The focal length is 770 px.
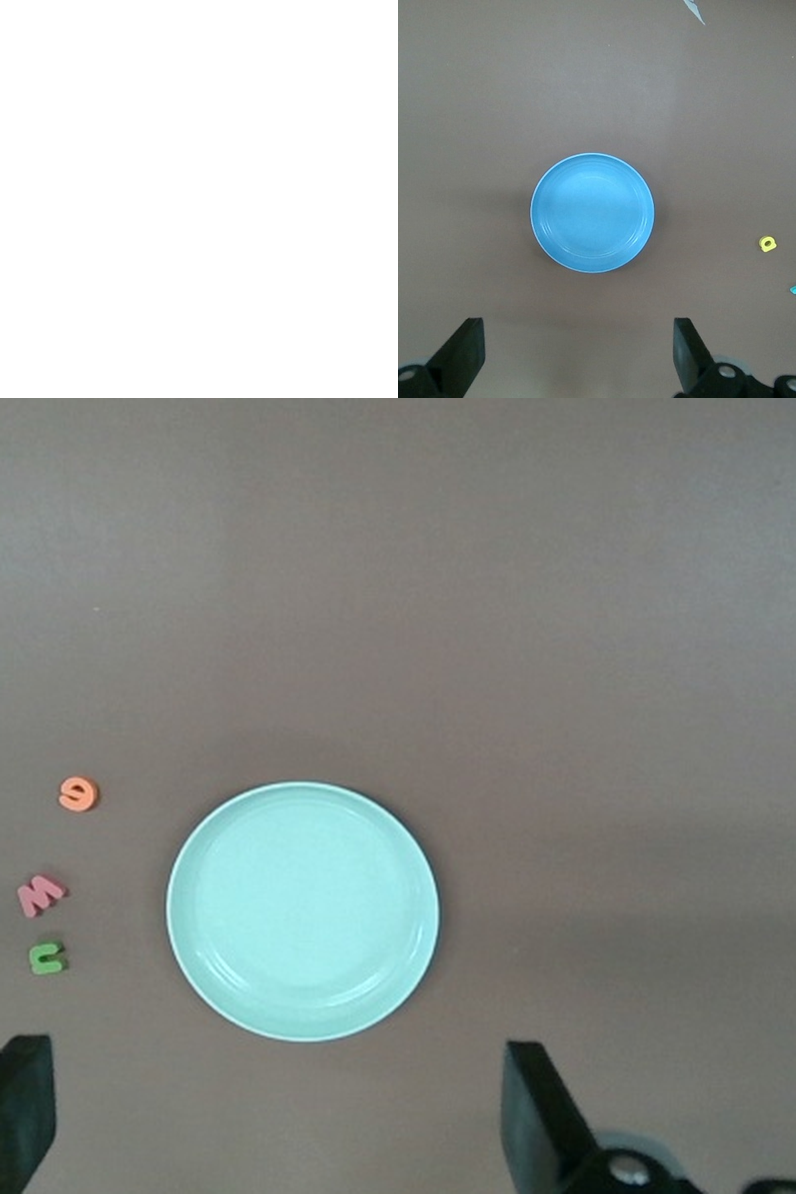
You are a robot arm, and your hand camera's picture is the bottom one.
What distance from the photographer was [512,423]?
0.518 m

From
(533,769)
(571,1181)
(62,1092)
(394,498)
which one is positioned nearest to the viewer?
(571,1181)

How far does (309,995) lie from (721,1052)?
320 millimetres

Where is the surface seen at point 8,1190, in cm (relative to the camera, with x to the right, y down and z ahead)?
(-6.6, 6.8, 12.6)

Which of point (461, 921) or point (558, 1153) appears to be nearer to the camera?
point (558, 1153)

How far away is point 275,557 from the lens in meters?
0.528

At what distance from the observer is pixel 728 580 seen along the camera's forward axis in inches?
21.42

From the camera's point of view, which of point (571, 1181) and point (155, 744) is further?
point (155, 744)

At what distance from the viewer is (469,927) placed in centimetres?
58.6

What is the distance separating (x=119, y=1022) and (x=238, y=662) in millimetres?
300

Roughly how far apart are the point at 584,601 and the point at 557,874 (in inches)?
7.79

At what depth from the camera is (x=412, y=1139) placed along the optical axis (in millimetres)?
619

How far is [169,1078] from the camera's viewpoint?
60.3 cm

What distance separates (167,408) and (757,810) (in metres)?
0.505

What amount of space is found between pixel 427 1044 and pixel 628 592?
367 mm

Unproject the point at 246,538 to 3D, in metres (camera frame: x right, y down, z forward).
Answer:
(-0.106, -0.181, 0.525)

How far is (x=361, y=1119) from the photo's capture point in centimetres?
61.5

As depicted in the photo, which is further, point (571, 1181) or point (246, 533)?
point (246, 533)

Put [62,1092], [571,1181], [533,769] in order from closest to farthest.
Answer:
[571,1181] < [533,769] < [62,1092]

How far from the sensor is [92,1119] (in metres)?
0.609

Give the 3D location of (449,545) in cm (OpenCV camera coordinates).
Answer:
(3.4, -17.4, 53.2)

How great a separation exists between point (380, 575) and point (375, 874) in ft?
0.707

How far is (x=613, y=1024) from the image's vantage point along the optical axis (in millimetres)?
605
